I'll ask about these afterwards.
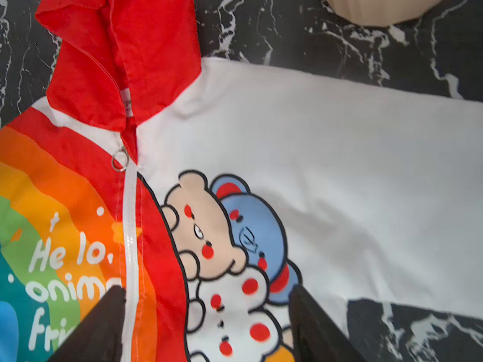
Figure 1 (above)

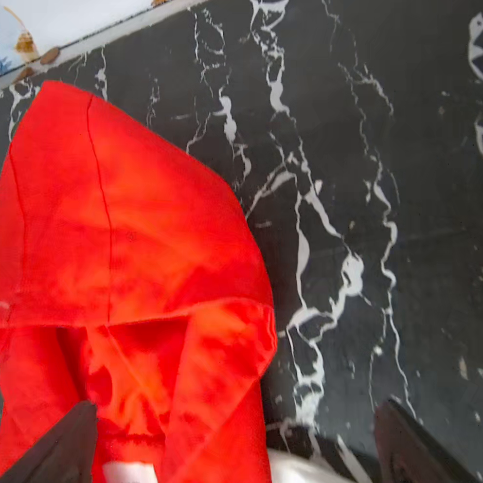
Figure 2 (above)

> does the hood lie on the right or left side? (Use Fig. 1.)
Left.
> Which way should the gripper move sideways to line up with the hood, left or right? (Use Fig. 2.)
Left.
